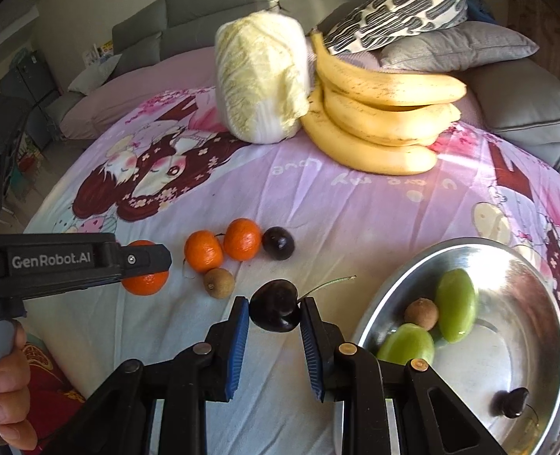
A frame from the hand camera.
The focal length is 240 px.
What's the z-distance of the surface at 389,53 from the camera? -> Roughly 39.8 cm from the viewpoint.
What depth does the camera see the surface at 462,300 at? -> The surface at 462,300 sits about 13.0 cm away.
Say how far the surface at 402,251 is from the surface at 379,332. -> approx 7.8 cm
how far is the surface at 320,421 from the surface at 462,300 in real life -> Estimated: 13.2 cm.
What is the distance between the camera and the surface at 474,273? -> Maybe 15.6 cm.
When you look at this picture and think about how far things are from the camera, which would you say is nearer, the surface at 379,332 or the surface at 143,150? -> The surface at 379,332 is closer.
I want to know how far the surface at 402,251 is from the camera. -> About 18.9 cm.
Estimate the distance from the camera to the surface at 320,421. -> Maybe 12.3 cm.
